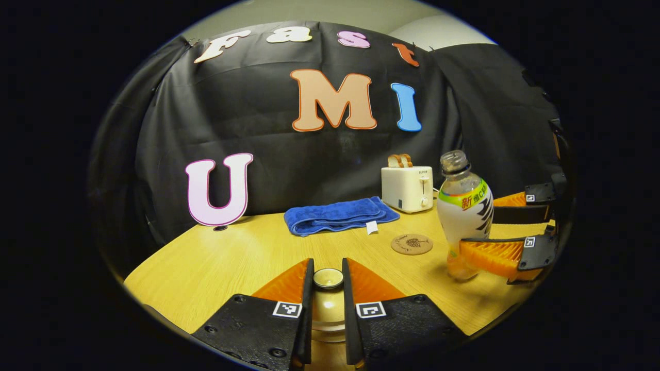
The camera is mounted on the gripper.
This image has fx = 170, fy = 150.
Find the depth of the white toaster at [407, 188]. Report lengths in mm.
roughly 453 mm
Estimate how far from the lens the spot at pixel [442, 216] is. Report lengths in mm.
roughly 128 mm
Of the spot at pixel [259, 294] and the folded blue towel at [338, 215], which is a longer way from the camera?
the folded blue towel at [338, 215]
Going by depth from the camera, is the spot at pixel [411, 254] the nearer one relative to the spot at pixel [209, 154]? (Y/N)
Y
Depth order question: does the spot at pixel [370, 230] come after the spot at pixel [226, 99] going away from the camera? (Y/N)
N
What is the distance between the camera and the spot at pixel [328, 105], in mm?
roughly 568 mm
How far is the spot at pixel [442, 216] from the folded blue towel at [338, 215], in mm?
roughly 347 mm
